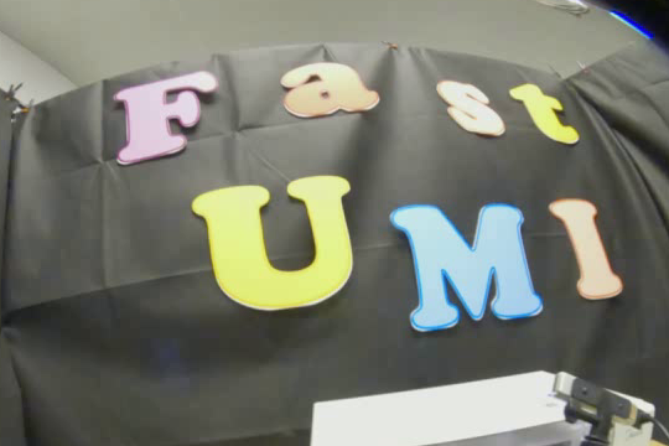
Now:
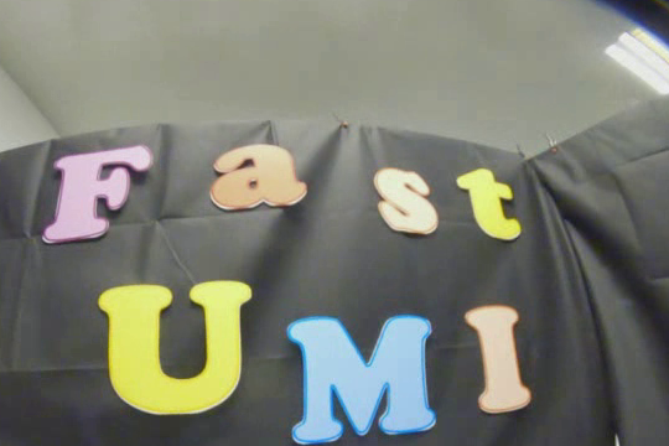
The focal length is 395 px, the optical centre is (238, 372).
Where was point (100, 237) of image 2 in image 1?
[180, 152]
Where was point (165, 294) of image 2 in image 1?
[262, 192]
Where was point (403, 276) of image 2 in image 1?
[486, 171]
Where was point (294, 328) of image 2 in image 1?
[396, 216]
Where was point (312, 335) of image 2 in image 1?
[416, 221]
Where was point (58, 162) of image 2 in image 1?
[118, 95]
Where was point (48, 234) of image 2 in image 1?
[124, 156]
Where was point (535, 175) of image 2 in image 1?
[576, 91]
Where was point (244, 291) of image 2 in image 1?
[342, 184]
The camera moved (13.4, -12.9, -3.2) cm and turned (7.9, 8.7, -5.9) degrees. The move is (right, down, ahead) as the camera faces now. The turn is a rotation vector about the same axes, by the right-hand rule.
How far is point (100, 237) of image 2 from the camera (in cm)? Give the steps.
In image 1: (180, 152)
Lens distortion: too large to triangulate
Depth ≈ 93.0 cm
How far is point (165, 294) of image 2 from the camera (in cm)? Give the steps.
In image 1: (262, 192)
Lens distortion: too large to triangulate
Depth ≈ 89.8 cm
